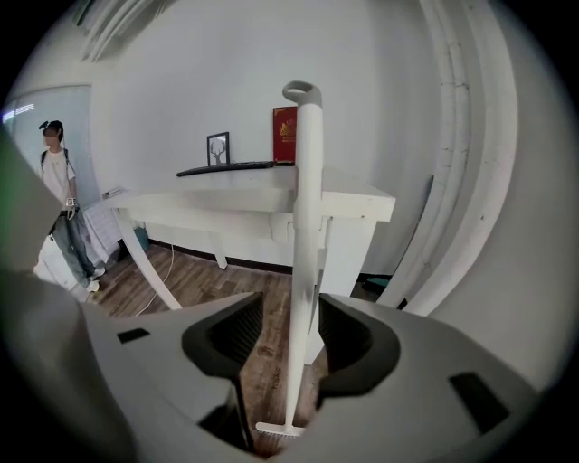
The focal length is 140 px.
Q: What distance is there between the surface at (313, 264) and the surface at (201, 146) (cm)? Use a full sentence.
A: The surface at (313, 264) and the surface at (201, 146) sit about 93.7cm from each other.
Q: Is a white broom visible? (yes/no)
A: Yes.
